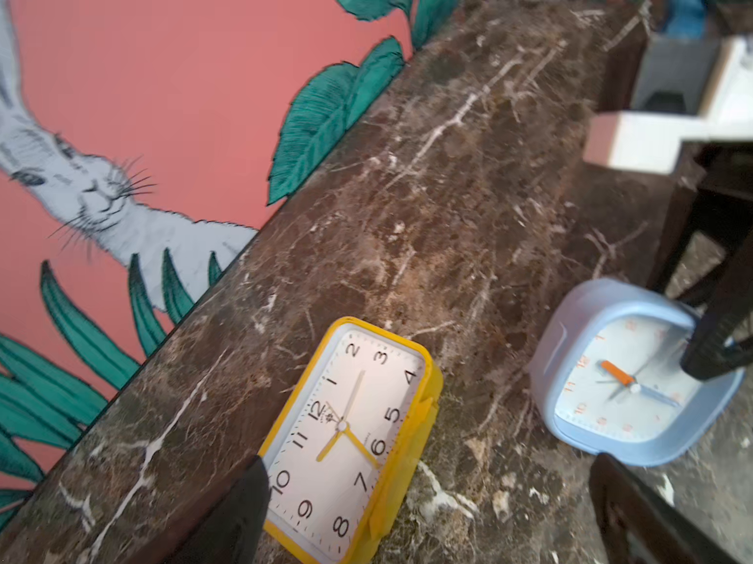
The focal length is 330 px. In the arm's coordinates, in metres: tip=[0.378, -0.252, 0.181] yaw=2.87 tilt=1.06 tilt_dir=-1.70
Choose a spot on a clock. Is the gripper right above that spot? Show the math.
Clock: at (618, 398)
Where the gripper would land: (485, 496)
Offset right in the picture ≈ 0.084 m
Offset up in the picture ≈ 0.040 m
Picture right, in the arm's axes = (cos(yaw), sin(yaw)) = (cos(2.87), sin(2.87)) = (-0.963, 0.268)
Picture up, in the arm's axes = (-sin(yaw), cos(yaw)) = (-0.268, -0.963)
Move = offset right × picture right + offset up × picture up = 0.084 × (-0.963, 0.268) + 0.040 × (-0.268, -0.963) = (-0.092, -0.016) m
Target = tip + move = (0.378, -0.252) + (-0.092, -0.016) = (0.286, -0.268) m
Distance to move = √((-0.092)² + (-0.016)²) = 0.093 m
Lined up (within 0.02 m)? 0.093 ≥ 0.02, so no
